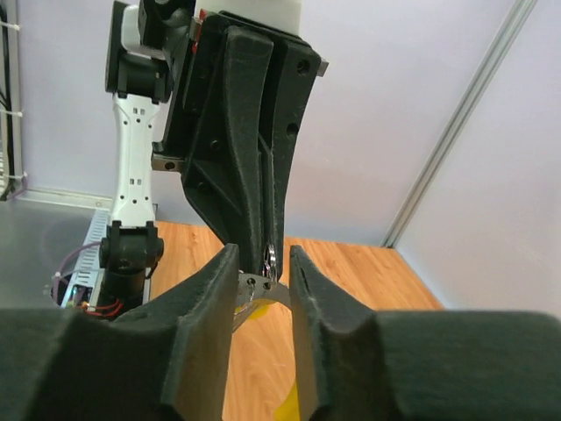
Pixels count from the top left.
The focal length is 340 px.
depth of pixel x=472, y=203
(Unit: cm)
86.5
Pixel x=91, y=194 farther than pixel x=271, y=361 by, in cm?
22.9
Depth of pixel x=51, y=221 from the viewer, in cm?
68.9
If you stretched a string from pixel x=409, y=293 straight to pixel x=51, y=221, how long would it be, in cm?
84.6
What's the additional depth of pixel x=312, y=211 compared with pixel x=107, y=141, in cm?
23.5
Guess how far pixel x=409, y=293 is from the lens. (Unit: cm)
87.5
